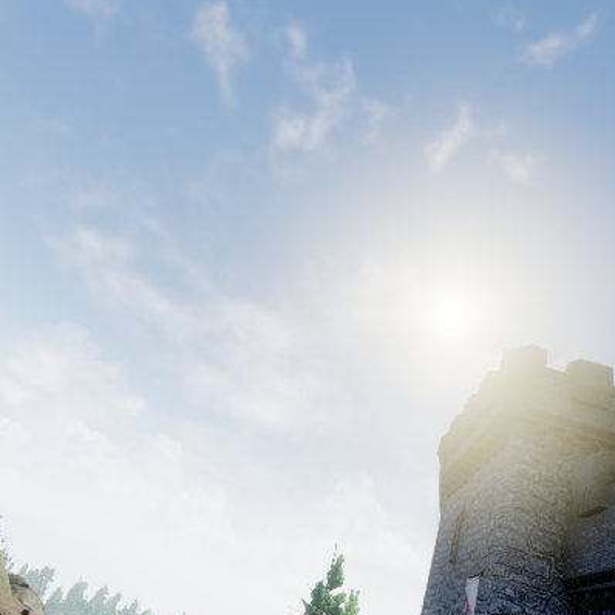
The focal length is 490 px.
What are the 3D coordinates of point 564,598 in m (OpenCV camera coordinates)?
(8.67, 9.90, 15.49)

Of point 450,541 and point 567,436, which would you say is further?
point 450,541

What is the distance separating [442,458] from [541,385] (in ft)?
33.8

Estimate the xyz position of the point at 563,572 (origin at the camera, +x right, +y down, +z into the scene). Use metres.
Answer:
(8.81, 9.23, 15.95)

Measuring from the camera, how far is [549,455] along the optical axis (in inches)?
728

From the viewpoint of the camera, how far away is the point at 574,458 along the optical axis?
18.4m

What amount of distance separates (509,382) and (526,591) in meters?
7.86

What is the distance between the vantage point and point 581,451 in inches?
732

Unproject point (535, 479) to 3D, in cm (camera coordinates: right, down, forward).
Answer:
(860, 664, 1789)

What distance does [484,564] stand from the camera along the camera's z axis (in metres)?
17.2

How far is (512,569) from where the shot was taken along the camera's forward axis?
52.5 ft

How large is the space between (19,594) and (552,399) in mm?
44513

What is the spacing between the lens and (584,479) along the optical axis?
15.8 m

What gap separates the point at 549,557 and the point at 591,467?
11.8ft

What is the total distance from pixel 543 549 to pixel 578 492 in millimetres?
2495

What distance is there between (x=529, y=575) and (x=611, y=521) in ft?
11.5

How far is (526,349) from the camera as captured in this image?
20.3 metres

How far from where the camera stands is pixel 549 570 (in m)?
16.0

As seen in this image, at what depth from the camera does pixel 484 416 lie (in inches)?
884
